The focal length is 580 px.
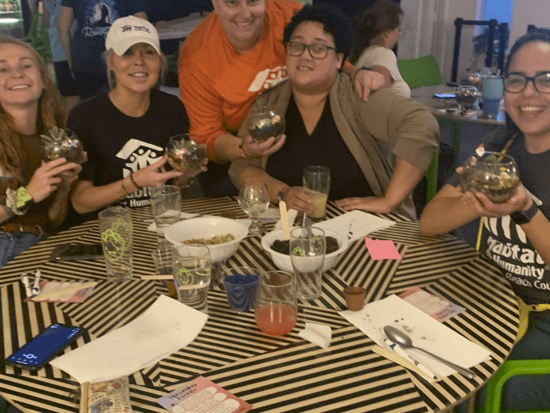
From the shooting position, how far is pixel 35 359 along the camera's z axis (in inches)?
47.8

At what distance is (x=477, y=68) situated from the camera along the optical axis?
8.61m

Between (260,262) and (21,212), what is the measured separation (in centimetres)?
83

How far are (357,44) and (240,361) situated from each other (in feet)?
9.05

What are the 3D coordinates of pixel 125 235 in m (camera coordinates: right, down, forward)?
(-0.42, 0.08, 1.62)

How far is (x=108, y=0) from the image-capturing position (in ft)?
13.4

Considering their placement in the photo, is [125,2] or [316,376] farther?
[125,2]

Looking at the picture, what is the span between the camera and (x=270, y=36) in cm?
265

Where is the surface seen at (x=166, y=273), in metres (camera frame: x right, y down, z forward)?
(-0.30, 0.18, 1.61)

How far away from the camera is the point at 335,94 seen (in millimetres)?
2303

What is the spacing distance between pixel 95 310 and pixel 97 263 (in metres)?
0.29

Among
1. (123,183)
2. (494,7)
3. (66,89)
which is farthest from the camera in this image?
(494,7)

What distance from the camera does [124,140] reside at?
7.43 ft

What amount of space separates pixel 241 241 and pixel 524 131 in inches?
34.3

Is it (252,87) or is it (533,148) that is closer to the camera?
(533,148)

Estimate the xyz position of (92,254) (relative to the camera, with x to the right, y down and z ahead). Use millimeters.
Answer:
(-535, 141, 1716)

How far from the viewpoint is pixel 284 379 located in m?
1.15

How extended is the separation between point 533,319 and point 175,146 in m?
1.21

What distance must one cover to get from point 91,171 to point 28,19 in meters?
9.09

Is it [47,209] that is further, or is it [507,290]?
[47,209]

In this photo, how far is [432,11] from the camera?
804cm

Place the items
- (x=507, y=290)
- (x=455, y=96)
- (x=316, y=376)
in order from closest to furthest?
(x=316, y=376), (x=507, y=290), (x=455, y=96)

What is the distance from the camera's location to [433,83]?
4.88 m
